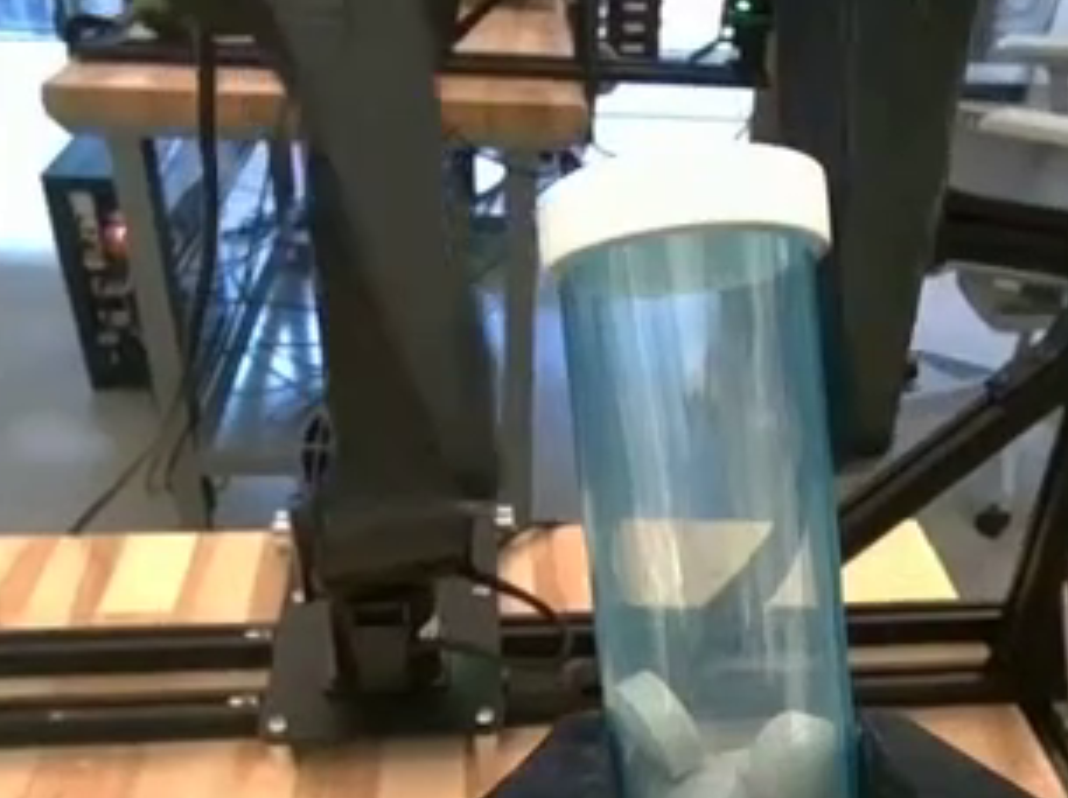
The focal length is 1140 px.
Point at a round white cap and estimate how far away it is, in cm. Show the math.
Location: (716, 187)
Edge pixels: (541, 213), (823, 191)
Size in the image = √((823 - 541)² + (213 - 191)²) = 283 px
Physical size ≈ 2.5 cm
Distance = focal length · physical size / size in the image = 1140 · 2.5 / 283 = 10.1 cm
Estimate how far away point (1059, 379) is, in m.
0.530
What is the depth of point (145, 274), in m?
1.785
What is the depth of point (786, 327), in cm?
9.6
